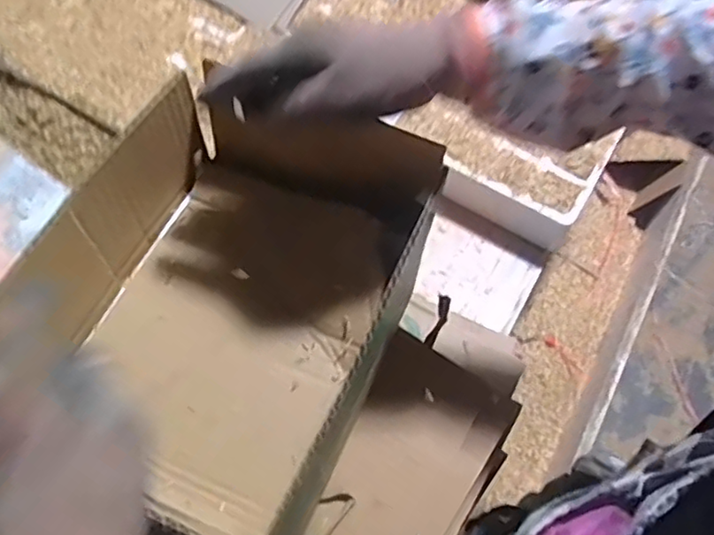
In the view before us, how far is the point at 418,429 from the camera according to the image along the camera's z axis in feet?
1.638

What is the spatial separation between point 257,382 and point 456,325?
0.239m

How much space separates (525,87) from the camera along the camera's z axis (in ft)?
1.118

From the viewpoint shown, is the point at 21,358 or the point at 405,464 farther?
the point at 405,464

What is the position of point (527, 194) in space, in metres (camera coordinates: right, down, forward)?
(0.200, -0.086, 0.726)

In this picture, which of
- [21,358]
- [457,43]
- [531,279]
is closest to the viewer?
[21,358]

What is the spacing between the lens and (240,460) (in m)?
0.395

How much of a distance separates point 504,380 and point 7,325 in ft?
1.439

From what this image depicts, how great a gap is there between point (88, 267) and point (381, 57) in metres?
0.236

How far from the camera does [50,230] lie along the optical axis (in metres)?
0.370

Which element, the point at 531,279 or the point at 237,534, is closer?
the point at 237,534

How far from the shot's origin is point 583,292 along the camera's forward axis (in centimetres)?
87.5

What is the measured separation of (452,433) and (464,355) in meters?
0.100

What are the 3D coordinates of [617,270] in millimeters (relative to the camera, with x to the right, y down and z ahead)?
(383, 4, 913)

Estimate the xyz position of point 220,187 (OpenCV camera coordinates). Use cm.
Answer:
(-10.7, -6.3, 48.9)

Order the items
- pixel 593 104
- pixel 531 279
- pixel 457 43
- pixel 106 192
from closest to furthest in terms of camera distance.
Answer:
1. pixel 457 43
2. pixel 593 104
3. pixel 106 192
4. pixel 531 279

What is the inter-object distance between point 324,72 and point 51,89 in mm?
583

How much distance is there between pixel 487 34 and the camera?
32.9 cm

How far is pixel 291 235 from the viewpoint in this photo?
0.467 meters

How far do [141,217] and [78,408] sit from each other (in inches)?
8.52

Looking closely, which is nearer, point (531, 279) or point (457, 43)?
point (457, 43)

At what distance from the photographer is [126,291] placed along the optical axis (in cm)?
44.8

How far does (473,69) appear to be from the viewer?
333 millimetres
